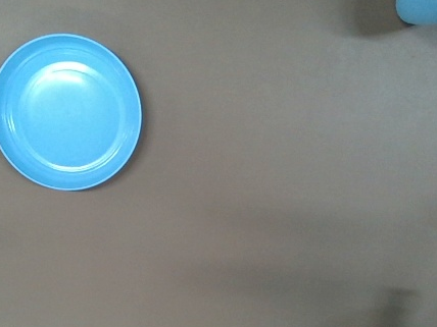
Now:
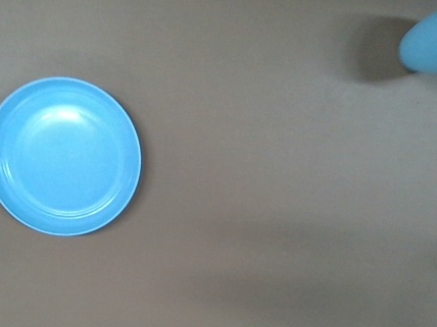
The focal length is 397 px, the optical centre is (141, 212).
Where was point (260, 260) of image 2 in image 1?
[258, 214]
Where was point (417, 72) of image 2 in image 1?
[413, 25]
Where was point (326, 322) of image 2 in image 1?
[321, 275]
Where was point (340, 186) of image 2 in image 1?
[336, 141]
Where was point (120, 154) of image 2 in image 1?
[122, 110]
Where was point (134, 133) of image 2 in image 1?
[134, 89]
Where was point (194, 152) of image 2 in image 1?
[193, 108]
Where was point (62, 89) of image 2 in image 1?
[64, 45]
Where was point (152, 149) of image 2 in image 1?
[152, 105]
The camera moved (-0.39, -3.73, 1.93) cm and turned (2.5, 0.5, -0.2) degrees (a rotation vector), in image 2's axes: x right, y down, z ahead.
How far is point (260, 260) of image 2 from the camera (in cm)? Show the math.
Same point in image 1: (258, 214)
Lens distortion: small
Without the rotation = (258, 214) rotated by (-2.5, -0.5, 0.2) degrees = (254, 232)
Parallax in y = 232 − 260 = -28 px
Pixels from centre = 232 − 212 = 20 px
Depth = (focal length × move down − pixels from centre × move ahead) ÷ parallax = (397 × (-3.73) − 20 × 1.93) ÷ (-28) = (-1480.81 − 38.6) ÷ (-28) = -1519.41 ÷ (-28) = 54.3 cm
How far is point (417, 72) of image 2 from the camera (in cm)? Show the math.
Same point in image 1: (413, 25)
Lens distortion: small
Without the rotation = (413, 25) rotated by (-2.5, -0.5, 0.2) degrees = (403, 48)
Parallax in y = 48 − 72 = -24 px
Pixels from centre = 48 − 212 = -164 px
Depth = (focal length × move down − pixels from centre × move ahead) ÷ parallax = (397 × (-3.73) − (-164) × 1.93) ÷ (-24) = (-1480.81 − (-316.52)) ÷ (-24) = -1164.29 ÷ (-24) = 48.5 cm
